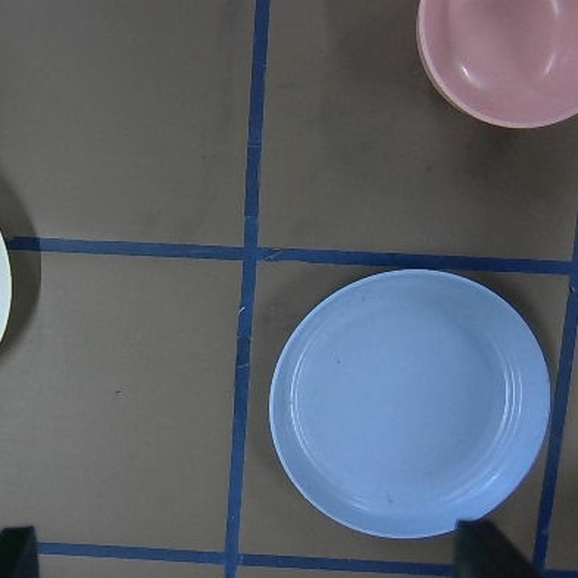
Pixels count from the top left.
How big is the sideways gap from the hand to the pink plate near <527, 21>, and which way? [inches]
right 8.4
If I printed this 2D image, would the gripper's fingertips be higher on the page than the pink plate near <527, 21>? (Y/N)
N
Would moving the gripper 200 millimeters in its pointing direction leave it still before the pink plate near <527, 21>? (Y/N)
Y
